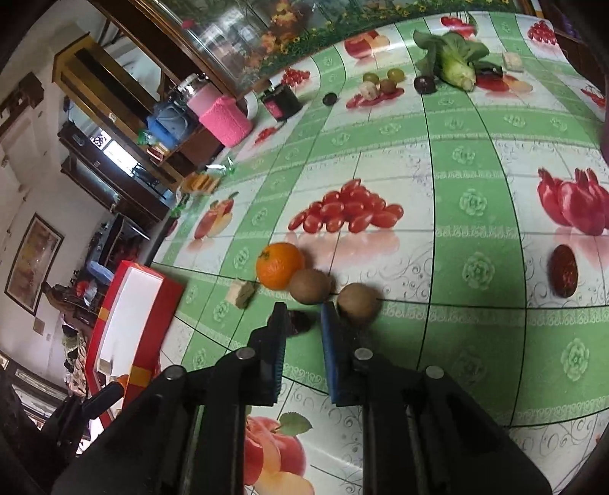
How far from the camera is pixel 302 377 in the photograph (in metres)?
0.126

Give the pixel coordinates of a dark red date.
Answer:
(562, 270)

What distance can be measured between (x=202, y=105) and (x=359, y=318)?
468 millimetres

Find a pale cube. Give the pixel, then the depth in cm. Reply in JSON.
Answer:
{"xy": [240, 293], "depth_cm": 17.3}

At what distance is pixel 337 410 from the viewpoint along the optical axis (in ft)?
0.343

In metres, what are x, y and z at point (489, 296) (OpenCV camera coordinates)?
(0.098, 0.024, 0.091)

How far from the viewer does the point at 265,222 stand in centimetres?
22.8

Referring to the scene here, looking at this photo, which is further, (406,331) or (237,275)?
(237,275)

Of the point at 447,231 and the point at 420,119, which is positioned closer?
the point at 447,231

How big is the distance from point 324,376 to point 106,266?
3868 mm

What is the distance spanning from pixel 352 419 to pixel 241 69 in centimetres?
156.8

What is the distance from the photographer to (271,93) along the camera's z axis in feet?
1.119

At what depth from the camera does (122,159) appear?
3193 mm

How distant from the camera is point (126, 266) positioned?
1.261ft

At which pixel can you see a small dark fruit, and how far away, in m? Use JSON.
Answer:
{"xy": [298, 322], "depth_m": 0.143}

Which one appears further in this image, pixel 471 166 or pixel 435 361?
pixel 471 166

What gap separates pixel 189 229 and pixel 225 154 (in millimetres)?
206

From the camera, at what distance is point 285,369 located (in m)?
0.134

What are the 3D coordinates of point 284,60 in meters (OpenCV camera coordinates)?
(-0.093, -1.016, 0.941)

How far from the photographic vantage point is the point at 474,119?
14.9 centimetres

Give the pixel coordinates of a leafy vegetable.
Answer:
[452, 56]
